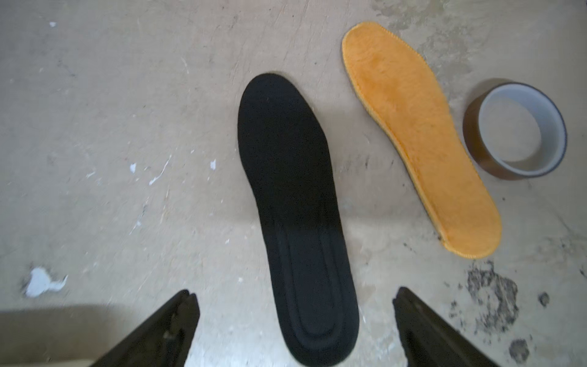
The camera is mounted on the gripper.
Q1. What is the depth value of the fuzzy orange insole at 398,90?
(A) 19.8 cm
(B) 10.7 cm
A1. A

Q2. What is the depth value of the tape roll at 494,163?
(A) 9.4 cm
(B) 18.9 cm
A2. B

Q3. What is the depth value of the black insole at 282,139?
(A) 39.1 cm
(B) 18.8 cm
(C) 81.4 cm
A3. B

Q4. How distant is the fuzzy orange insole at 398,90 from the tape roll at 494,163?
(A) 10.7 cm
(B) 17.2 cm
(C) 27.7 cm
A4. A

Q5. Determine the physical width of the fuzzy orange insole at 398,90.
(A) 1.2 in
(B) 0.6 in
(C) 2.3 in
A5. C

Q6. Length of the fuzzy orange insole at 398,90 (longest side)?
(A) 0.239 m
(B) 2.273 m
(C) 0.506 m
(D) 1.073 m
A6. A

